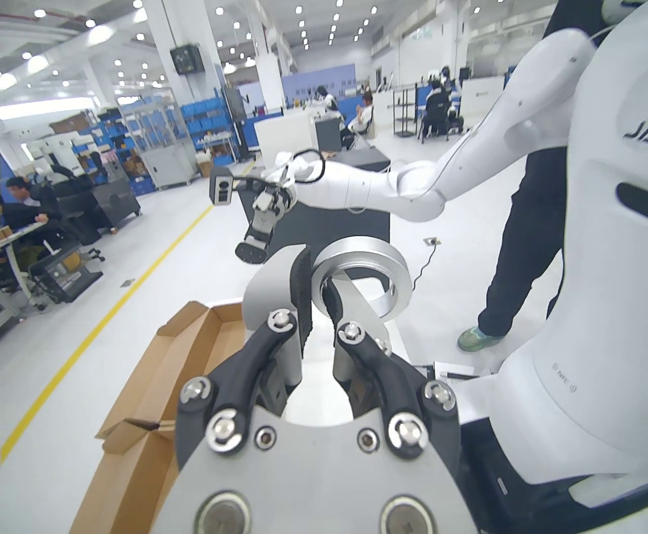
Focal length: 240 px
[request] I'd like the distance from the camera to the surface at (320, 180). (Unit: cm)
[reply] Maybe 51.0 cm.
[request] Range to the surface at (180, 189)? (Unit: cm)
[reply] It's about 525.7 cm away.
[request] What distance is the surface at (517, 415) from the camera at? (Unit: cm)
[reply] I'd estimate 34.2 cm.
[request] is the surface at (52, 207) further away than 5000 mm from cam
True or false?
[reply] False.
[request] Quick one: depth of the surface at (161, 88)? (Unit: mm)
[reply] 5233 mm, roughly.
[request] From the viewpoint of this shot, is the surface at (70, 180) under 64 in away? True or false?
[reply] False.
